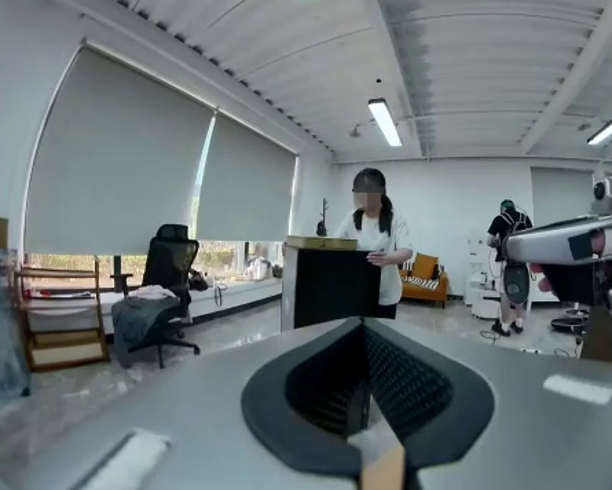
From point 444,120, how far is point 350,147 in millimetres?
1854

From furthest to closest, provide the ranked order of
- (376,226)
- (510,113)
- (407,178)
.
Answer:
(407,178)
(510,113)
(376,226)

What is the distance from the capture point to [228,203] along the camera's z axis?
2.664 meters

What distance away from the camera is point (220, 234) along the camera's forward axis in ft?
8.592

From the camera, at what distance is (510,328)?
1.656 m

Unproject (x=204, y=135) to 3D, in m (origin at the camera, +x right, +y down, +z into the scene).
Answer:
(-1.254, -1.236, 2.230)

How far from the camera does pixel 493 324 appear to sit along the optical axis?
193.8 centimetres

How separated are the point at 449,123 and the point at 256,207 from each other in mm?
3093

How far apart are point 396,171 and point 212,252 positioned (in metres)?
3.369

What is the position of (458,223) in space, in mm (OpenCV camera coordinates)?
(2633, -329, 2951)

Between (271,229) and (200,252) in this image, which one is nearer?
(200,252)

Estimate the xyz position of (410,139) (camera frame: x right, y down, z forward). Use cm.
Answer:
(166.6, -174.5, 283.1)

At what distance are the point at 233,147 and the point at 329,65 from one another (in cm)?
157.0

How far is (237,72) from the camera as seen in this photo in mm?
1922

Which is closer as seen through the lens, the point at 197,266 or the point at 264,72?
the point at 264,72

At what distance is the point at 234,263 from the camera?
2.875m

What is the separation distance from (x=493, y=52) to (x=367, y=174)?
1783 millimetres

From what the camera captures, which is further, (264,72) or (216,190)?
(216,190)

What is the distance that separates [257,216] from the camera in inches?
120.83

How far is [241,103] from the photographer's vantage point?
2325 millimetres

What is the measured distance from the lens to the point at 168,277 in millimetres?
1836

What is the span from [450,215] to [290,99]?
3190mm

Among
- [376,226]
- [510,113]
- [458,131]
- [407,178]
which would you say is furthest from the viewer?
[407,178]
